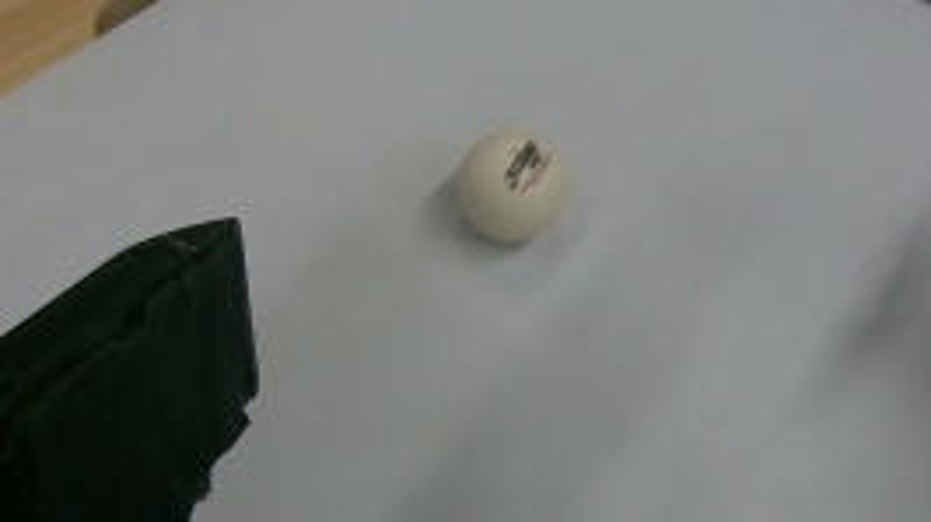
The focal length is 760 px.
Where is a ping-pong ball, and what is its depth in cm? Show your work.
Pixel: (512, 173)
Edges: (471, 148), (548, 224)
Span in the image = sqrt((548 - 471)^2 + (224 - 148)^2) = 108 px
True span ≈ 3.8 cm
Depth = focal length * true span / span in the image = 760 * 3.8 / 108 = 26.7 cm
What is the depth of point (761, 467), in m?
0.253
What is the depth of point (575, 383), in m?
0.261
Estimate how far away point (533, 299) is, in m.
0.277
